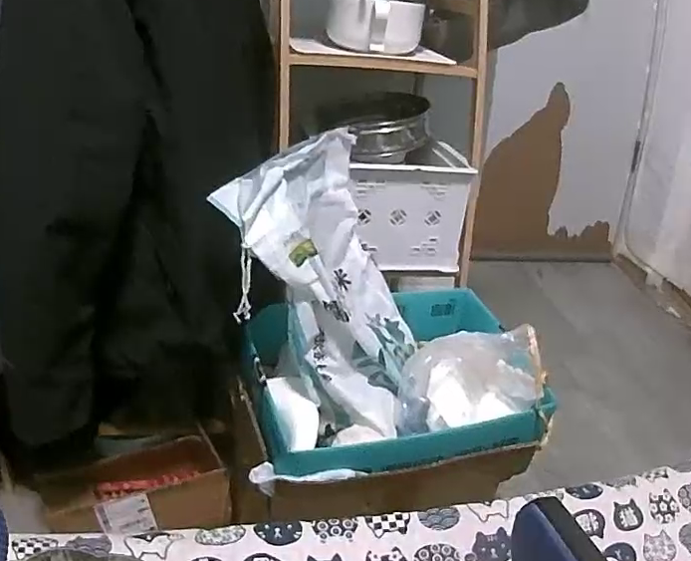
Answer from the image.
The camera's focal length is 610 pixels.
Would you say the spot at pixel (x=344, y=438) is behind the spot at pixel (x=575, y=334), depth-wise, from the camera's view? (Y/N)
N

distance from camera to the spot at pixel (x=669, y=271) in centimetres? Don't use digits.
one hundred eighty-five centimetres

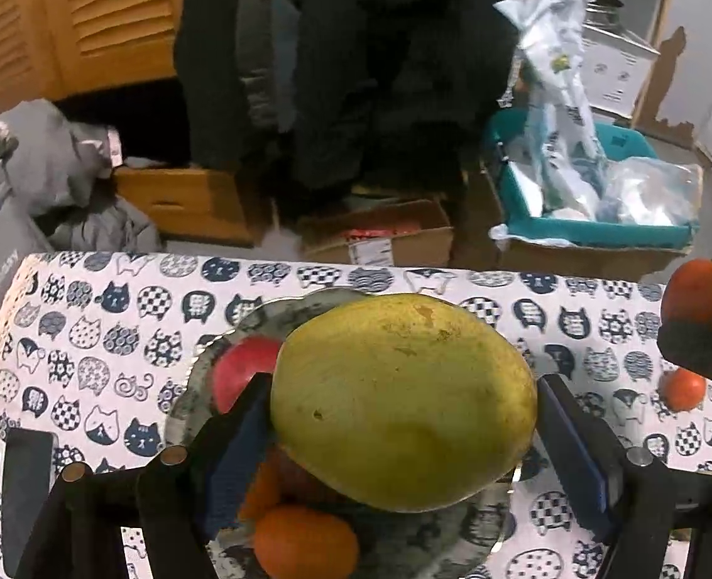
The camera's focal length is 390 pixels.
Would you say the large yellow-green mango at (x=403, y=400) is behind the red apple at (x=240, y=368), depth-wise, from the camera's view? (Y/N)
N

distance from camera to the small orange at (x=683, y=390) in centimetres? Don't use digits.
twenty-five centimetres

